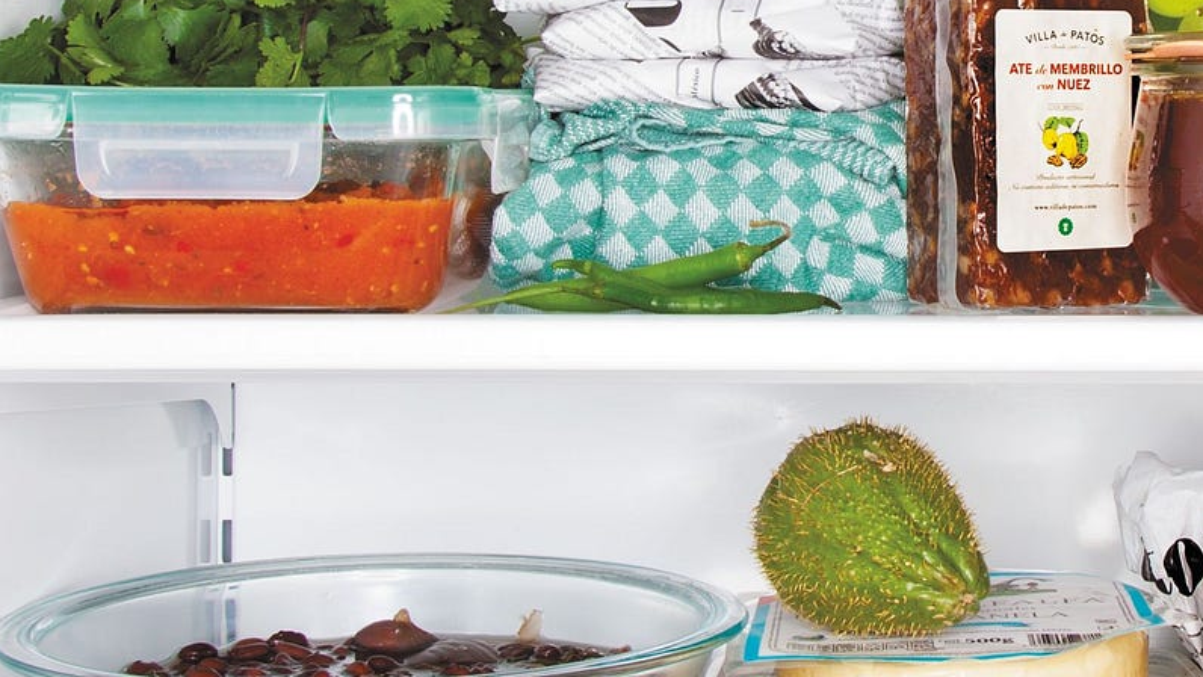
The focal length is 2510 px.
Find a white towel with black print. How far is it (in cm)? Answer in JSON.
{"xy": [720, 80], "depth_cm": 86.7}
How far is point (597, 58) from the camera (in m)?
0.876
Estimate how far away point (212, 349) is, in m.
0.760
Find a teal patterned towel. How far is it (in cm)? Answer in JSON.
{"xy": [717, 194], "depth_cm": 86.8}
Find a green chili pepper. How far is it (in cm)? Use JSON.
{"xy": [652, 272], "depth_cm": 82.8}
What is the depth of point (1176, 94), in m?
0.773
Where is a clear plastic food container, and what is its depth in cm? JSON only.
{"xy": [242, 192], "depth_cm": 78.4}
